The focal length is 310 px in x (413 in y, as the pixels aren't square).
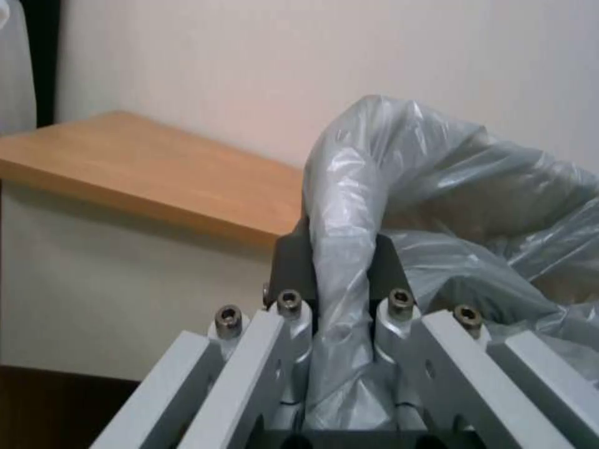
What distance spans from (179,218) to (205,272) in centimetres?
5.4

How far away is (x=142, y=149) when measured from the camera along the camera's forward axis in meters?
0.35

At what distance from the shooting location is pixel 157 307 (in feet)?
0.95

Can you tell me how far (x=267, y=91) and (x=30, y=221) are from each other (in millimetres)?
413

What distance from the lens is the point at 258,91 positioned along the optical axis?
0.58 m

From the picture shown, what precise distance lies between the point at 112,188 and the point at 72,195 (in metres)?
0.03

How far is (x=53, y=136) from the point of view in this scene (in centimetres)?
29.0

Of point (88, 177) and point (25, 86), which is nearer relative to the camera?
point (88, 177)

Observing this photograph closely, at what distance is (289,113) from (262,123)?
0.177 ft

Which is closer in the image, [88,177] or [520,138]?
[88,177]

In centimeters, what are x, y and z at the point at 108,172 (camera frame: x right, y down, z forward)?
(-16.3, -3.4, 25.8)

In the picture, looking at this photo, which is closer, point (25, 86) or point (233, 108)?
point (25, 86)

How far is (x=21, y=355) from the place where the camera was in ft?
0.92

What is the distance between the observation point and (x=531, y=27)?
2.098 ft

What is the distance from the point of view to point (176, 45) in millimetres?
536

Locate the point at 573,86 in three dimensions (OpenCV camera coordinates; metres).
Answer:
(0.622, -0.237, 0.685)

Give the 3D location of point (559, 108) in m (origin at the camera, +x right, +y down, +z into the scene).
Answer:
(0.597, -0.201, 0.692)

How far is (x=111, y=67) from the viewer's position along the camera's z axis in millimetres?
526

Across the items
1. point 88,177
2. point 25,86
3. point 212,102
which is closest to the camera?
point 88,177

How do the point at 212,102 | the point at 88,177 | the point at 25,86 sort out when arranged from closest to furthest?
the point at 88,177 → the point at 25,86 → the point at 212,102

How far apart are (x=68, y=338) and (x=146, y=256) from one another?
0.10 m

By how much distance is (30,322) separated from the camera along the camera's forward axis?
0.28 metres

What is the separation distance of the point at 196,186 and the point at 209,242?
5.5 centimetres
